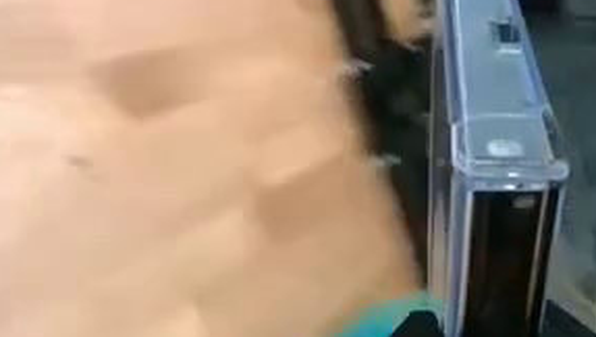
Query: Now find how far the point at (202,294) is from the case at pixel (484,250). Round it.
Result: 50 centimeters
Query: Using depth, how far is the point at (65,130) from the point at (289,250)? Round it.
Result: 23 centimeters
Query: How much distance separates the camera from the case at pixel (484,250)? Round it.
Result: 7 centimeters
